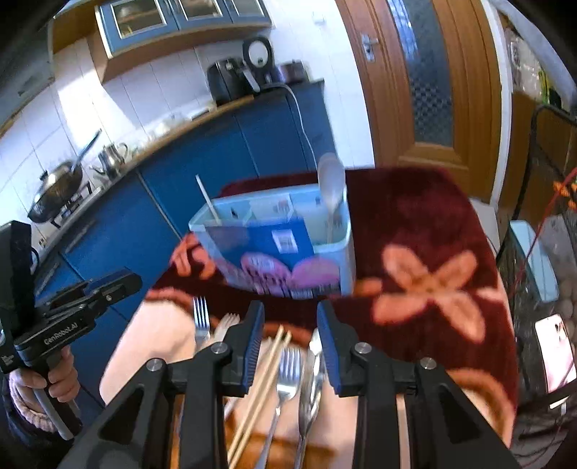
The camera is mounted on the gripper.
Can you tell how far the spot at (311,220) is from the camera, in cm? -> 26.0 centimeters
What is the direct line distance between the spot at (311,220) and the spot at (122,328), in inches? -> 31.9 inches
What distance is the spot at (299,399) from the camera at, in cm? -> 18.1 centimeters
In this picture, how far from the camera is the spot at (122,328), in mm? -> 615 millimeters
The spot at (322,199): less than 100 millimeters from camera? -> No
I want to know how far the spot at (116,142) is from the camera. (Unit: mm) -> 775 millimeters
